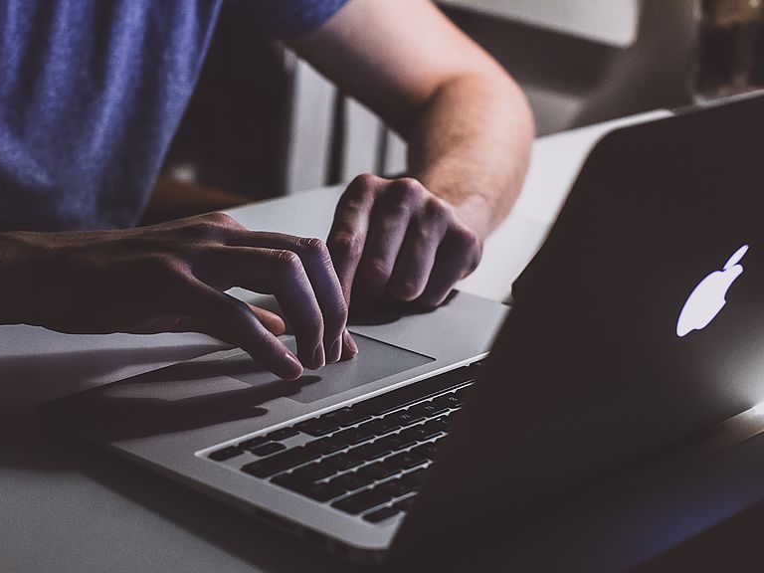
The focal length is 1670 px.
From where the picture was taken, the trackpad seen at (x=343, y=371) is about 46.7in away.
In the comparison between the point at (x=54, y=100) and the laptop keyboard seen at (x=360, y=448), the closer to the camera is the laptop keyboard seen at (x=360, y=448).
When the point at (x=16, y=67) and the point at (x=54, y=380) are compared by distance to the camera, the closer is the point at (x=54, y=380).
